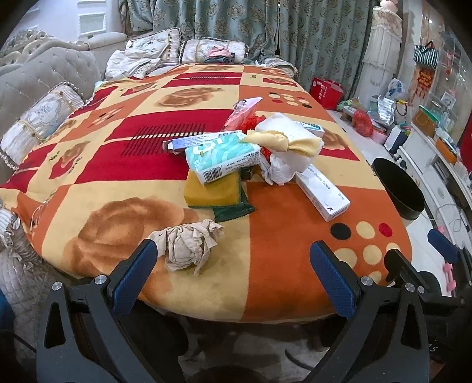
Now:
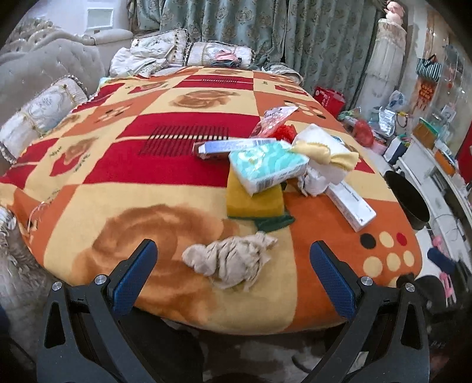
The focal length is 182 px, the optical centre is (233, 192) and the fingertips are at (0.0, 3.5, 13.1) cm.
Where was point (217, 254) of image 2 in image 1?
[166, 238]
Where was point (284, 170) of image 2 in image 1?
[231, 160]
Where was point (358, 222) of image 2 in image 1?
[327, 211]
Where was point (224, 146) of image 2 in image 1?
[190, 141]
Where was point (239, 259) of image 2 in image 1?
[183, 244]
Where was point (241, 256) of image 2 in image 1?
[184, 241]
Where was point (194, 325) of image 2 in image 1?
[154, 304]
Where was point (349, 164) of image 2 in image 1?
[309, 150]
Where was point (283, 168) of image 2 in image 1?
[230, 158]
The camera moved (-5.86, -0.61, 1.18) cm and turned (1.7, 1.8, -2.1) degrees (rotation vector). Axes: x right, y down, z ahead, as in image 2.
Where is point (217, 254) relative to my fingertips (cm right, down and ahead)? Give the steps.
Match in image 1: (166, 238)
Lens distortion: too large to triangulate
Depth by eye ~ 15.2 cm
Right of the camera ~ -1.3 cm
Down from the camera ~ 5.4 cm
Offset = (right, down, depth) - fingertips = (-1.3, 5.4, 15.2) - (0.0, 3.5, 13.1) = (-1.3, 1.9, 2.1) cm
Between the fingers? no
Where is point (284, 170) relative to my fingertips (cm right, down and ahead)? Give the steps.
Match in image 1: (231, 160)
Lens distortion: small
Without the rotation = (231, 160) rotated by (-1.7, -1.8, 2.1) degrees = (226, 165)
Shift in x = 226 - 284 = -58 px
Pixels from centre = 226 - 233 = -7 px
Depth = (focal length * move right - pixels from centre * move ahead) / shift = (182 * (-5.86) - (-7) * 1.18) / (-58) = (-1066.52 - (-8.26)) / (-58) = -1058.26 / (-58) = 18.2 cm
Right of the camera ~ 5.3 cm
Down from the camera ~ -2.3 cm
Offset = (right, down, depth) - fingertips = (5.3, -2.3, 18.2) - (0.0, 3.5, 13.1) = (5.3, -5.8, 5.1) cm
Between the fingers? no
